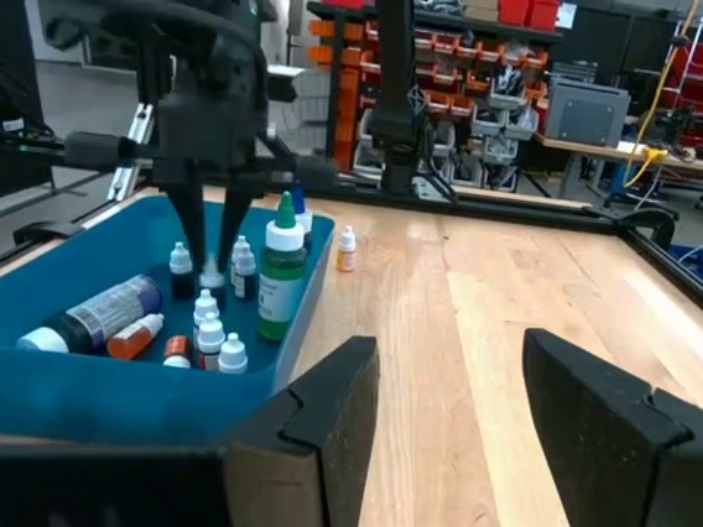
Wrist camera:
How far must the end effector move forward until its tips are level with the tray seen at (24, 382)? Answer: 3.9 in
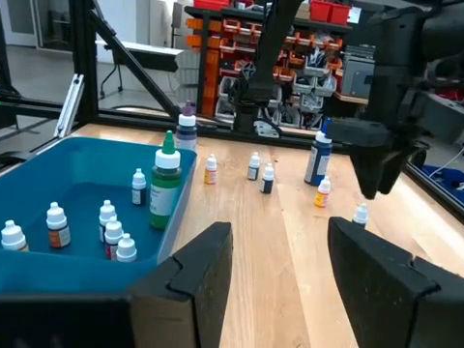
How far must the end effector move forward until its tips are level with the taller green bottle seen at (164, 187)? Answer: 9.0 in
